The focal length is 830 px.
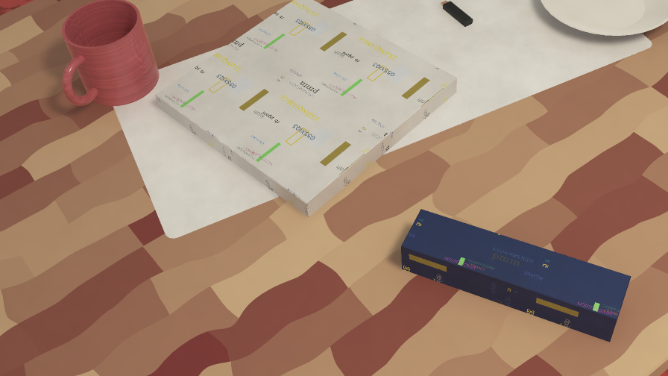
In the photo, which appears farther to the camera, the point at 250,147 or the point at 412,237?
the point at 250,147

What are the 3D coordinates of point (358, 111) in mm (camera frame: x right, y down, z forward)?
(25, -78, 846)

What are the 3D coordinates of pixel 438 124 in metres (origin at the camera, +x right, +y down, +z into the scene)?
(0.108, -0.066, 0.856)

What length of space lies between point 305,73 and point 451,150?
0.595ft

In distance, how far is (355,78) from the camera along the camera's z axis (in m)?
0.878

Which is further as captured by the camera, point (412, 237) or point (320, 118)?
point (320, 118)

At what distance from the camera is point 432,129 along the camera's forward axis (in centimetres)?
85.2

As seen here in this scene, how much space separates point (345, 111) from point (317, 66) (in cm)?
7.9

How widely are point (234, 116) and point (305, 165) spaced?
0.106 metres

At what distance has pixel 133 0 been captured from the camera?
3.416ft

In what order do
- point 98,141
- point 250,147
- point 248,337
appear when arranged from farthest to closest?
point 98,141 → point 250,147 → point 248,337

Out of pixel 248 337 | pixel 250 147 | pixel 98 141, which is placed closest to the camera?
pixel 248 337

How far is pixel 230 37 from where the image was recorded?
0.977 metres

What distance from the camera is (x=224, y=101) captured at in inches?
34.38

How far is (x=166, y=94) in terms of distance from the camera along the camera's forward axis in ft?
2.913

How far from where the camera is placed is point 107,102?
91.3cm

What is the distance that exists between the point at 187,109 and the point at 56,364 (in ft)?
0.968

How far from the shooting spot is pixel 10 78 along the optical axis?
3.159 feet

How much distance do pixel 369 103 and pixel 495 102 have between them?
13.4 cm

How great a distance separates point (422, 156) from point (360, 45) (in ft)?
0.528

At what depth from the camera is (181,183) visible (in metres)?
0.833

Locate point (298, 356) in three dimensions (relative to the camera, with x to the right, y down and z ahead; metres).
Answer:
(-0.030, 0.142, 0.695)
